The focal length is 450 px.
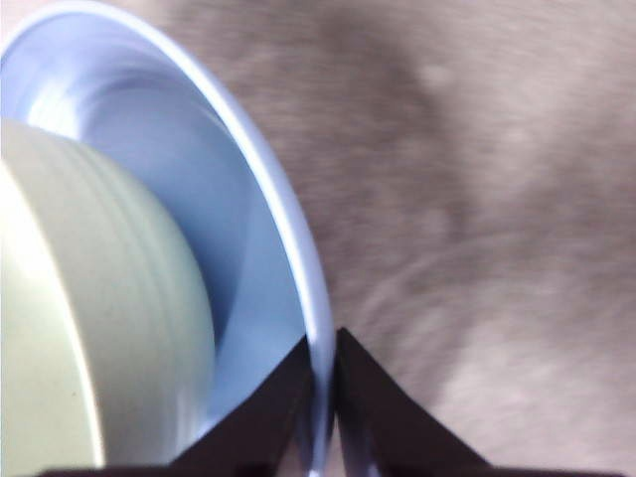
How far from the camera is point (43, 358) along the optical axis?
0.511 feet

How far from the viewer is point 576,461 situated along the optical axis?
4.73 inches

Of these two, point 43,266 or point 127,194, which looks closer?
point 127,194

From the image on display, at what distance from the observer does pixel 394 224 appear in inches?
5.46

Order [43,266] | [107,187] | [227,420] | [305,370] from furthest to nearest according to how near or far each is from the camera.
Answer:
[43,266] → [107,187] → [305,370] → [227,420]

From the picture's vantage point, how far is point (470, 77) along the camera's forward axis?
12.4 cm

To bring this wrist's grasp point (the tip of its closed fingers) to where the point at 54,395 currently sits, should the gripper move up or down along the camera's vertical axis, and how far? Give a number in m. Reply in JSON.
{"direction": "down", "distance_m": 0.024}

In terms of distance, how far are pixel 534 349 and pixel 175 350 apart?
3.81 inches

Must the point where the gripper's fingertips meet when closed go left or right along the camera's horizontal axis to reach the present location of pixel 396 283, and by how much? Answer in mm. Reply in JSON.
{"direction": "right", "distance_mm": 21}

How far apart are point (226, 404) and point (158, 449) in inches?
1.91

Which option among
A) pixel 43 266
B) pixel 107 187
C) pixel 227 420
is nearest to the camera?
pixel 227 420

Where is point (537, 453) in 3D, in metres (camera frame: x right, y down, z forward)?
(0.059, 0.061, 0.126)

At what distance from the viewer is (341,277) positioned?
151 millimetres

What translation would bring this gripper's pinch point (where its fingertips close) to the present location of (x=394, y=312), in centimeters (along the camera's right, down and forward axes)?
(2.1, -0.6, 1.9)

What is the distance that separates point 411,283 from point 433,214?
2.3 centimetres

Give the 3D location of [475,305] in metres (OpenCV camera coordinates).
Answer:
(0.043, 0.020, 0.130)

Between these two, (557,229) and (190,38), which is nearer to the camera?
(557,229)

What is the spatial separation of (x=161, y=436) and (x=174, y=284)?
0.039 meters

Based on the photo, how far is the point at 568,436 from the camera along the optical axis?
12.1 cm

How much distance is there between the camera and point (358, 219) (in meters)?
0.145

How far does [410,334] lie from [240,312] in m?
0.058

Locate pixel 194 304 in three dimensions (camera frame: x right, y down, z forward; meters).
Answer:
(-0.039, 0.020, 0.132)

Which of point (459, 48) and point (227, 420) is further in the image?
point (459, 48)

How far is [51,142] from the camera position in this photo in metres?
0.111

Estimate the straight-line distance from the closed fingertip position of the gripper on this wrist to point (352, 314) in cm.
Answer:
2.8

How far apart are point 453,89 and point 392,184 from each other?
32 millimetres

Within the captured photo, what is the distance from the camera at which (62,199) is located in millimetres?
99
